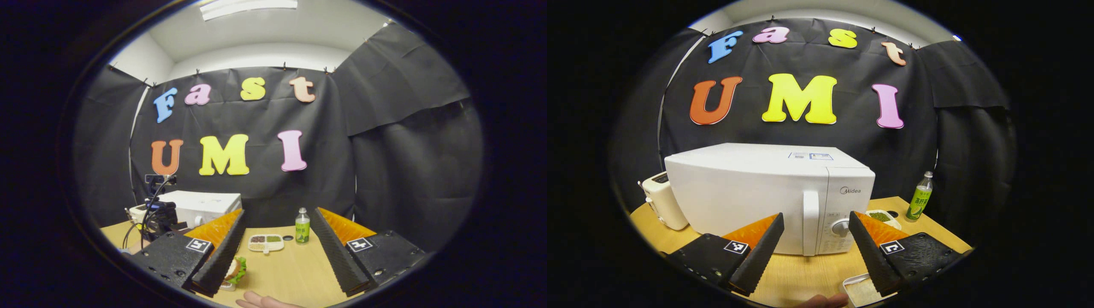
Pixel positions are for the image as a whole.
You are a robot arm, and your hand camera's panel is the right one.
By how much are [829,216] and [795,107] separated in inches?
21.26

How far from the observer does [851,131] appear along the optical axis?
60.1 centimetres

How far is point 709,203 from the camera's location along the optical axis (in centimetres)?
16.8

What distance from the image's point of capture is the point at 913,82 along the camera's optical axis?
0.605 meters

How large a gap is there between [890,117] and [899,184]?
0.409 meters

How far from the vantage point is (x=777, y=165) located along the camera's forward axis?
0.198 meters

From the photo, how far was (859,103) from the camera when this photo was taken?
59.4 cm

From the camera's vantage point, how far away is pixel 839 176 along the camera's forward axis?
0.180m

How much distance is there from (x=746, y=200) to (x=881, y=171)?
2.050 feet

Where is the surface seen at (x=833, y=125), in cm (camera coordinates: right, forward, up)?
(6.4, 59.8, 15.4)

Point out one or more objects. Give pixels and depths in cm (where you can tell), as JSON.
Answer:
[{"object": "white dish", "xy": [861, 291]}, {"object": "microwave", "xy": [769, 197], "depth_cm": 17.4}, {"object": "upright door handle", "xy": [810, 222], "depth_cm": 17.0}, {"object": "toaster", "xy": [662, 205]}]

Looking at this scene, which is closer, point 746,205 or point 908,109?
point 746,205

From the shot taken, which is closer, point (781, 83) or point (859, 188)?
point (859, 188)

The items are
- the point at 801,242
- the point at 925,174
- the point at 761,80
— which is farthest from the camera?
the point at 761,80

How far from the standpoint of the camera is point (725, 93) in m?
0.500

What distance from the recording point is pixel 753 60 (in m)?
0.497

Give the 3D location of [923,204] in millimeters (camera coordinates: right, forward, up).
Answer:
(337, 315, -175)

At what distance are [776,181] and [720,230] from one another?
198 millimetres
